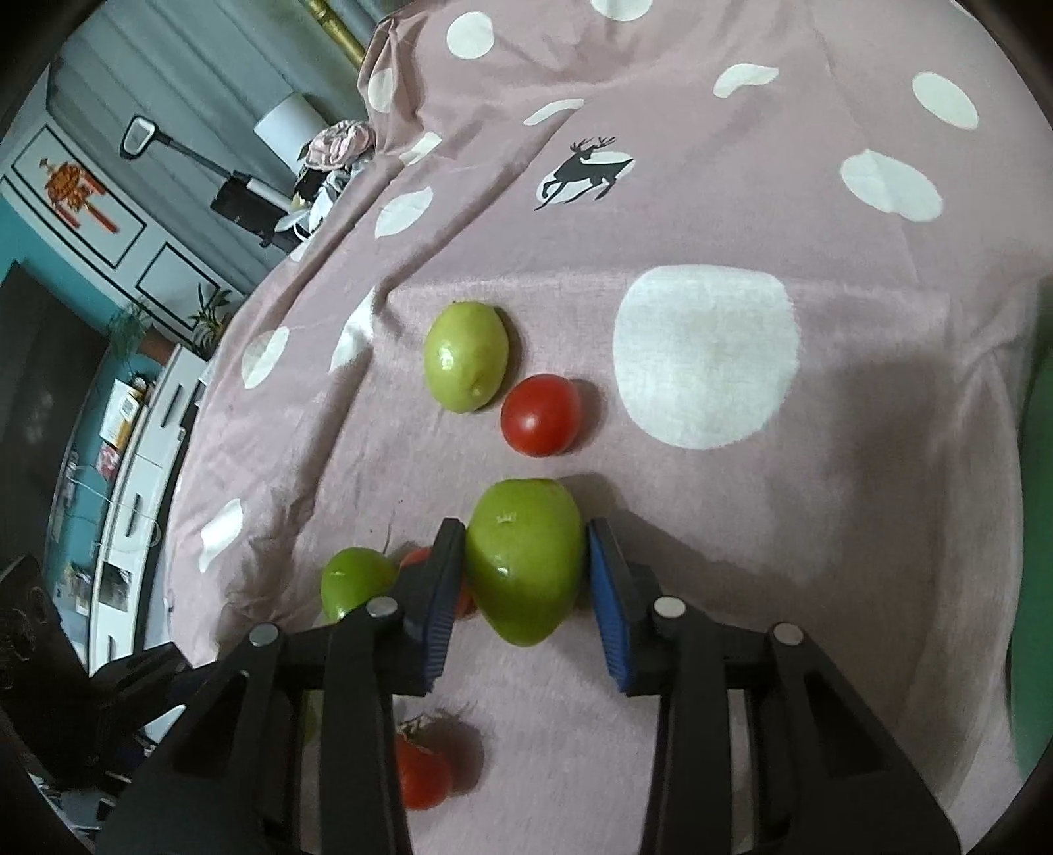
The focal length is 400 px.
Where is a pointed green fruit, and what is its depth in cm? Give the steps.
Location: (524, 560)
Endpoints: (465, 561), (586, 564)
Apparent size = sqrt((586 - 465)^2 + (564 - 561)^2) = 121 px
True size: about 3.3 cm
Depth = focal length * true size / apparent size = 400 * 3.3 / 121 = 10.9 cm
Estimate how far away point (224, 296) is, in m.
1.688
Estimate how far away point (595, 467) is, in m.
0.141
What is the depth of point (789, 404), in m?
0.112
